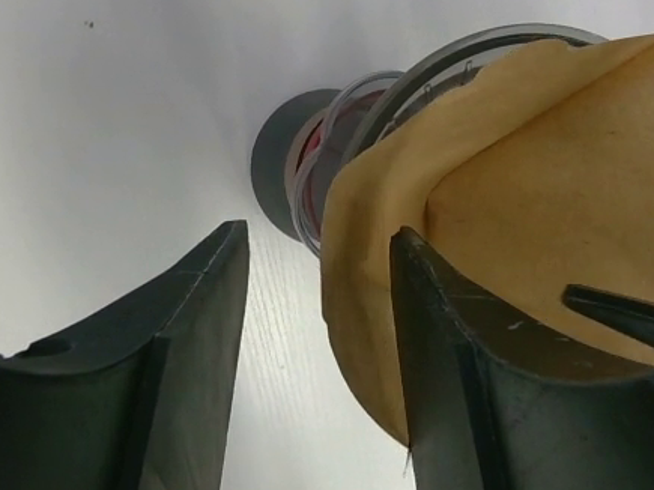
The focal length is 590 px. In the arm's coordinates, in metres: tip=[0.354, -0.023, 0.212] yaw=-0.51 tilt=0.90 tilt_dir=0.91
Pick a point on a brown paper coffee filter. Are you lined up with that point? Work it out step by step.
Brown paper coffee filter: pixel (581, 164)
Where the gripper would land if lowered straight down: (316, 240)
Error right in the picture ≈ 0.059 m
Error up in the picture ≈ 0.019 m
Picture right, in the arm's axes = (cos(yaw), sin(yaw)) = (cos(-0.51), sin(-0.51)) = (0.873, -0.488)
Picture up, in the arm's axes = (-sin(yaw), cos(yaw)) = (0.488, 0.873)
Move = error right * picture right + error up * picture up = 0.059 * (0.873, -0.488) + 0.019 * (0.488, 0.873) = (0.061, -0.012) m
Goal = tip + move = (0.354, -0.023) + (0.061, -0.012) = (0.415, -0.035) m
Length of the move = sqrt(0.061^2 + (-0.012)^2) = 0.062 m
Lined up (within 0.02 m)? 0.062 >= 0.02, so no
